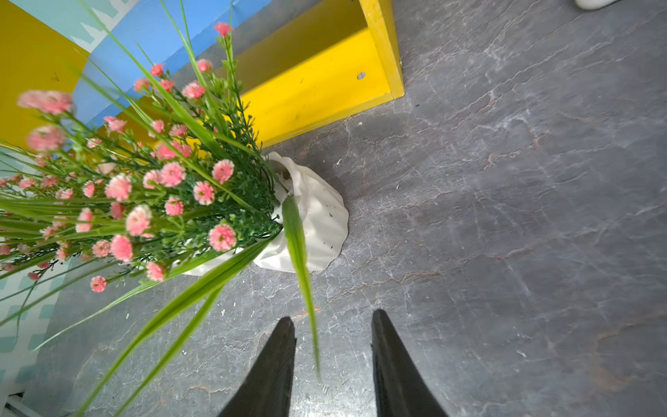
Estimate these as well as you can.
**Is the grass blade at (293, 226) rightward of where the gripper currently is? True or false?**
false

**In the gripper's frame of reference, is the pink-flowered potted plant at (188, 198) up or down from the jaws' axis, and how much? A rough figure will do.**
0.04 m up

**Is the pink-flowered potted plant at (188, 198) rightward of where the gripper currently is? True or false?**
false

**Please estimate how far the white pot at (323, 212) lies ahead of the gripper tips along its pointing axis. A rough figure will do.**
0.10 m

